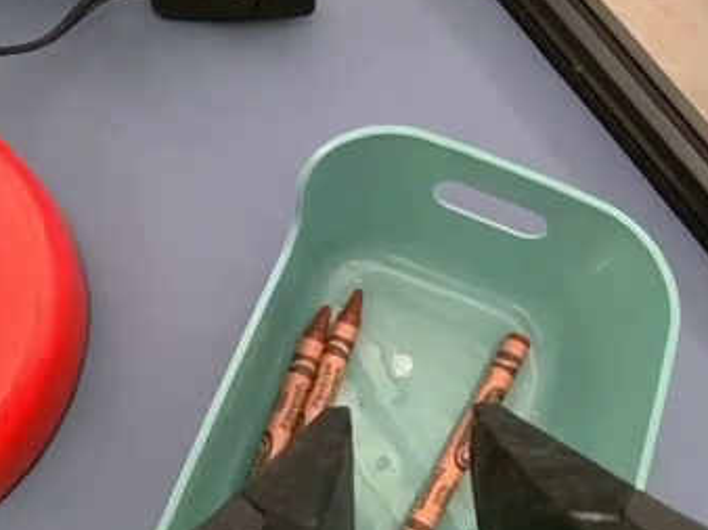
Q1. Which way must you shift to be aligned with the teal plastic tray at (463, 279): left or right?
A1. Horizontally, the teal plastic tray at (463, 279) is offset from the gripper to the right.

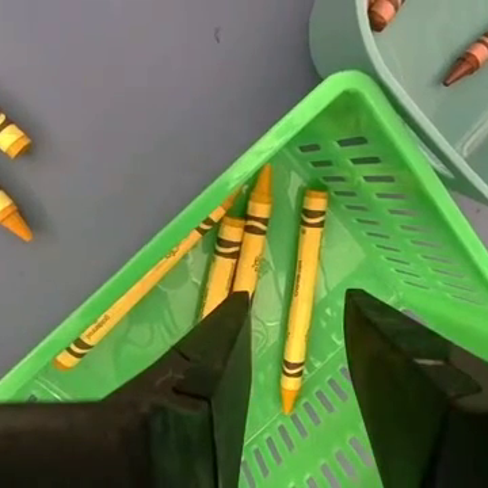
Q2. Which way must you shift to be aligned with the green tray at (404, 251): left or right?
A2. Horizontally, the green tray at (404, 251) is offset from the gripper to the right.

